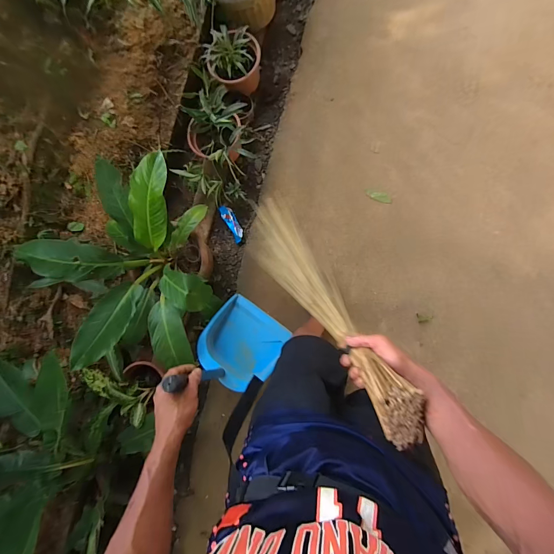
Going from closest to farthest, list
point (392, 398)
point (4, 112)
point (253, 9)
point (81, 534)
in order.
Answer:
1. point (392, 398)
2. point (81, 534)
3. point (4, 112)
4. point (253, 9)

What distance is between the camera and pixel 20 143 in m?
1.135

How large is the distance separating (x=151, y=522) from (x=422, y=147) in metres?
1.345

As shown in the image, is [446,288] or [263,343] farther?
[446,288]

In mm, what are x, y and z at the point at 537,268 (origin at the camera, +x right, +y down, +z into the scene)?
(963, -31, 1185)

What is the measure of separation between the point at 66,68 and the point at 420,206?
1.423 meters

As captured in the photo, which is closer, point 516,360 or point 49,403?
point 49,403

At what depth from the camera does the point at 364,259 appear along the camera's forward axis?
128.8 cm

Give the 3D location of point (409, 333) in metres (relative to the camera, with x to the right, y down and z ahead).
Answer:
(0.514, 0.221, 1.248)

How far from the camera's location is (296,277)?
800mm

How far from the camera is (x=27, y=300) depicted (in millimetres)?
1232

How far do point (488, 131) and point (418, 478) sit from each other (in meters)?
1.269

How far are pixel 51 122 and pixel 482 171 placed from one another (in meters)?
1.646

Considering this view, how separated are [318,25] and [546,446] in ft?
6.028

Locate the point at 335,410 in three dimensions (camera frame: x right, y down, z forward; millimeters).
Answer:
(121, 277, 665)

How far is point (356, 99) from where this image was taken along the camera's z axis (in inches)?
50.13

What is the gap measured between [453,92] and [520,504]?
1364 mm

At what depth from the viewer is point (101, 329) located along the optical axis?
93.6 centimetres

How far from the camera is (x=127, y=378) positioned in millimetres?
1208

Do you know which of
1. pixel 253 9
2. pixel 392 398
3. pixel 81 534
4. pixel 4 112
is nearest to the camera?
pixel 392 398

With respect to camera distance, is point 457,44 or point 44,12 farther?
point 457,44

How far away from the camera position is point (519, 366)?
3.926 ft

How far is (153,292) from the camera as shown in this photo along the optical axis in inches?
43.71
